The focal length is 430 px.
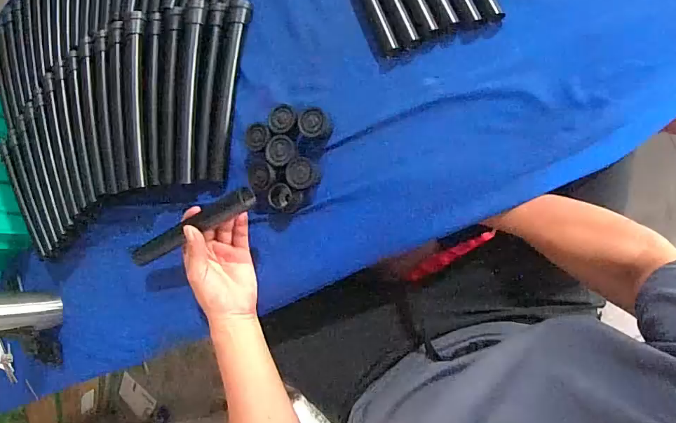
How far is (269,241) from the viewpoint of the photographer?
51.0 cm

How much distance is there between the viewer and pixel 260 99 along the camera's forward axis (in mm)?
522

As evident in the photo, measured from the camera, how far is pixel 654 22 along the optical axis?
1.189 ft

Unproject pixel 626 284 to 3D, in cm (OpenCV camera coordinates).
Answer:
(26.0, 7.6, 32.5)

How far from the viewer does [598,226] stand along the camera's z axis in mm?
353

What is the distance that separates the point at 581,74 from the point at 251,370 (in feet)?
1.625

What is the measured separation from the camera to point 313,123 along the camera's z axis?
47.2 centimetres

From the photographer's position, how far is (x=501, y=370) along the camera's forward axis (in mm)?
326

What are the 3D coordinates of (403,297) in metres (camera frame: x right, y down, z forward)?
(0.083, 0.113, 0.551)

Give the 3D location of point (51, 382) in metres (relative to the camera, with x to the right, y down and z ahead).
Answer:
(-0.603, 0.374, 0.698)

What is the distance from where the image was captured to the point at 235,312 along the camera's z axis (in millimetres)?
478

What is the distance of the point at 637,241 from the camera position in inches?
12.74

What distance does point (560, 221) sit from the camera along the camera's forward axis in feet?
1.265
